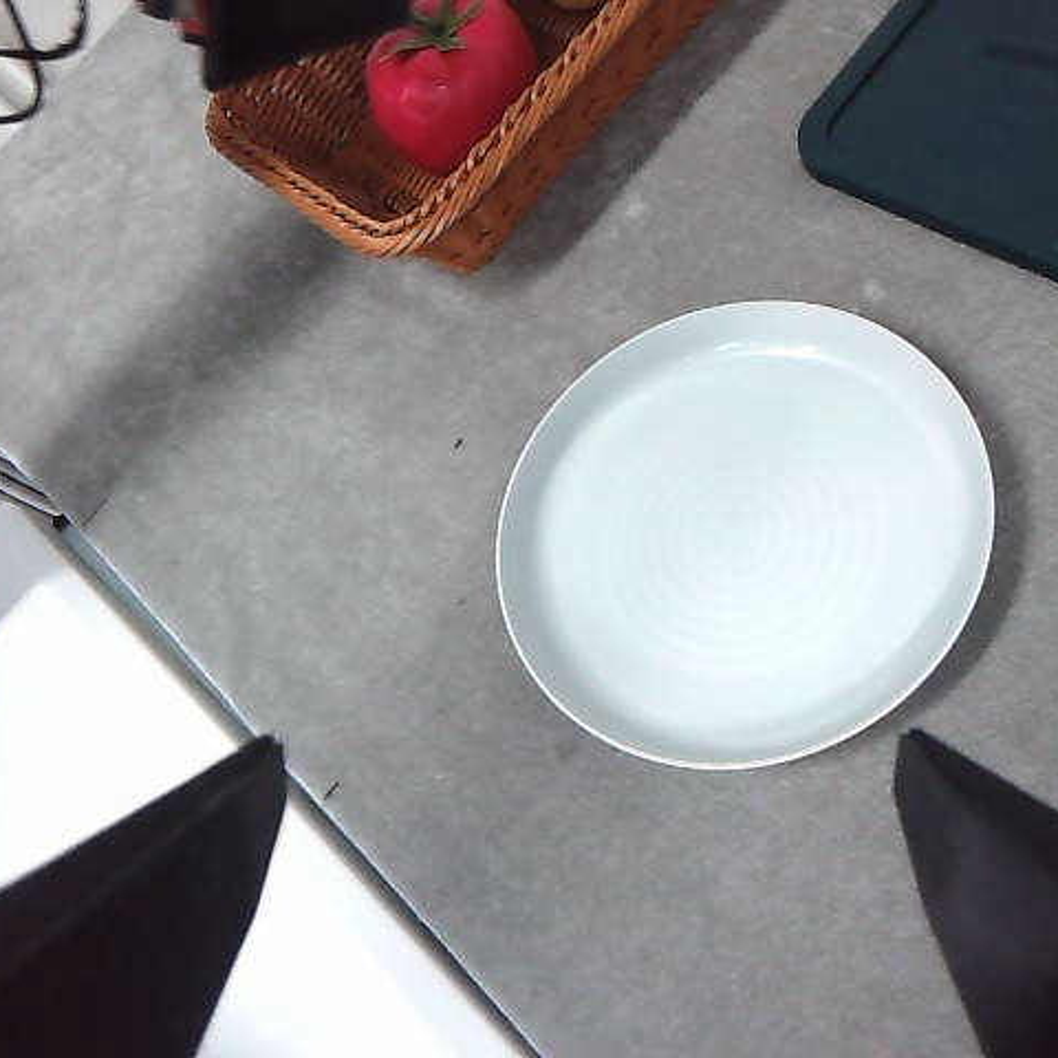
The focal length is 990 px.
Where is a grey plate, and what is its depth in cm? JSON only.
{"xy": [743, 530], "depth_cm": 37.7}
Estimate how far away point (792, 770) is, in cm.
34.0
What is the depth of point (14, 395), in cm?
58.5
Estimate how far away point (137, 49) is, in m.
0.684
